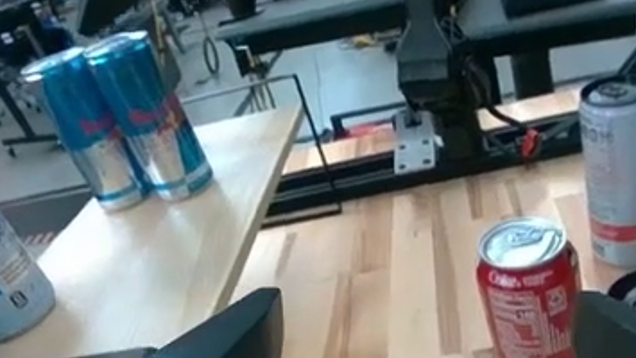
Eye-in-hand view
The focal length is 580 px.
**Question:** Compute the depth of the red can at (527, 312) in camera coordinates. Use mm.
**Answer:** 347

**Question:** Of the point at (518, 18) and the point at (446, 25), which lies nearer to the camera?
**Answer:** point at (446, 25)

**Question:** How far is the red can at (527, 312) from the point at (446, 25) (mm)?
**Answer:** 371

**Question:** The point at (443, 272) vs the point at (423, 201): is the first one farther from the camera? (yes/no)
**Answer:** No.

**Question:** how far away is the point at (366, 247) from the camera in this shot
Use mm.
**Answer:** 627

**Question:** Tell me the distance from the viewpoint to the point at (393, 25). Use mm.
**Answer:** 1018

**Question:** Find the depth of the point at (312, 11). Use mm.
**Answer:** 1062

